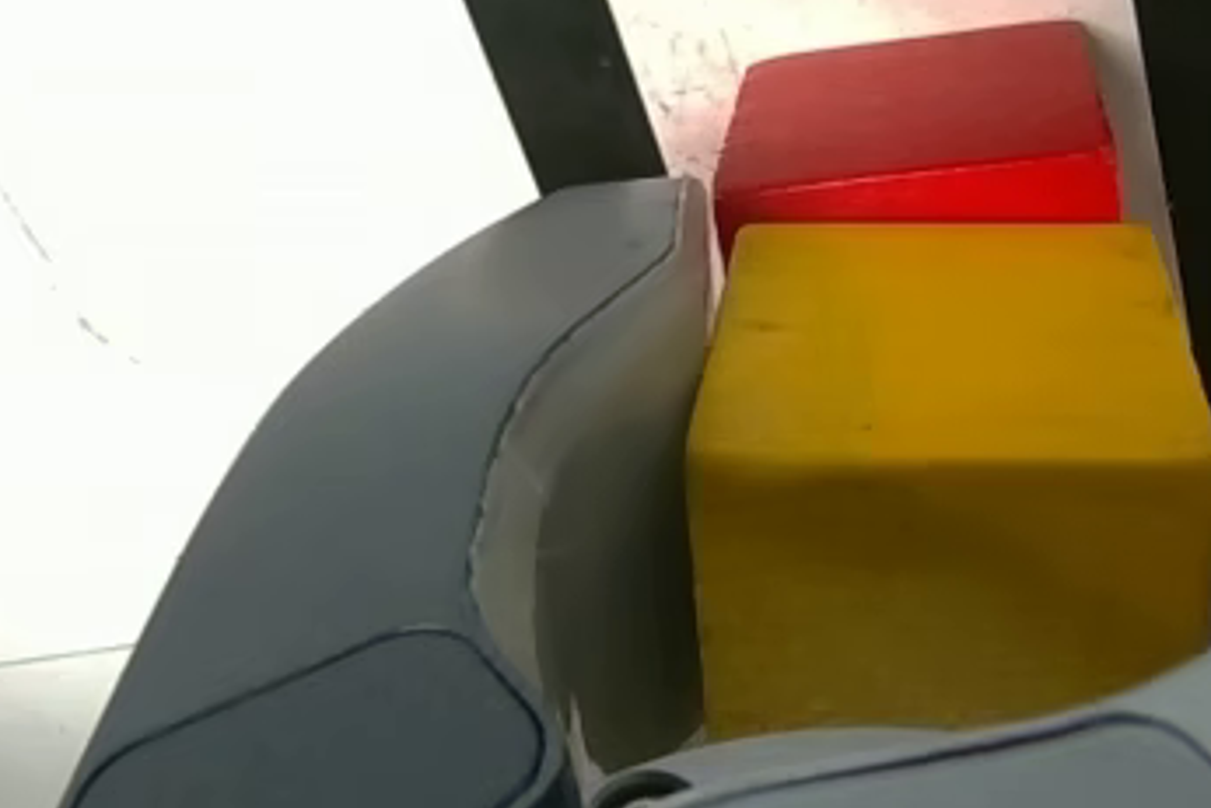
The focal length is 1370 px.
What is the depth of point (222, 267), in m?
0.199
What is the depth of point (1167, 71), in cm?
16.5
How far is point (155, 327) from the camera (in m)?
0.206
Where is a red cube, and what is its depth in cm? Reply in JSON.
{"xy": [957, 127], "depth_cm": 14.2}
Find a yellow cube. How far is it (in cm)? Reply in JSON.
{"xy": [957, 459], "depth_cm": 10.4}
